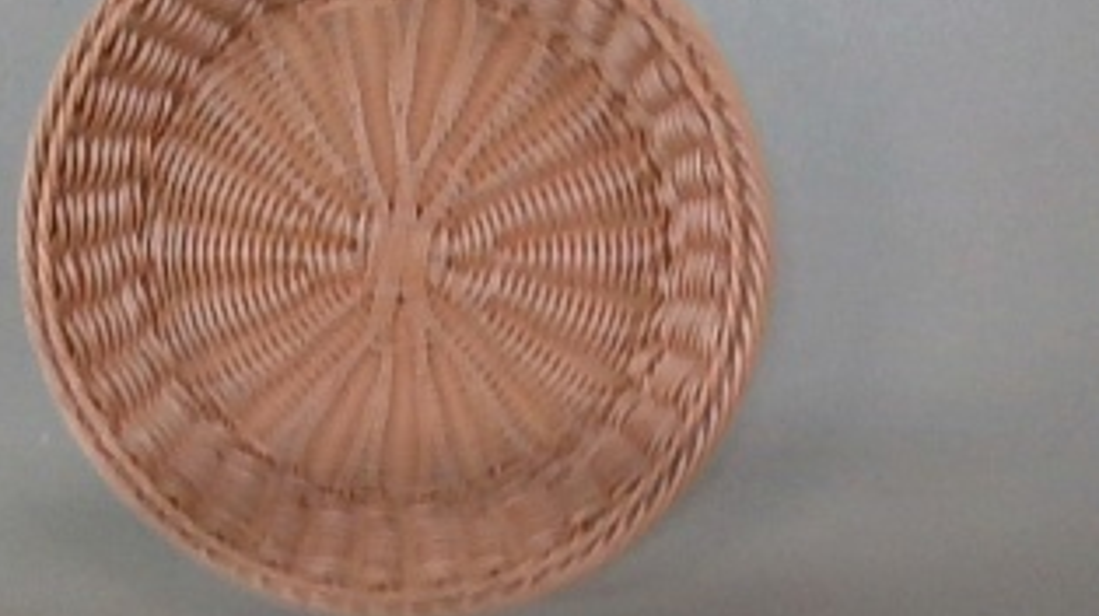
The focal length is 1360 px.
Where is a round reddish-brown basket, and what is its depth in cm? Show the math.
Position in the image: (400, 197)
Edges: (22, 241), (768, 241)
Size in pixels = 768 - 22 = 746 px
Physical size: about 29.0 cm
Depth = focal length * physical size / size in pixels = 1360 * 29.0 / 746 = 52.9 cm
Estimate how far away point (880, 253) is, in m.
0.585
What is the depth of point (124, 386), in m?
0.563
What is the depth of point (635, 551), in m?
0.610
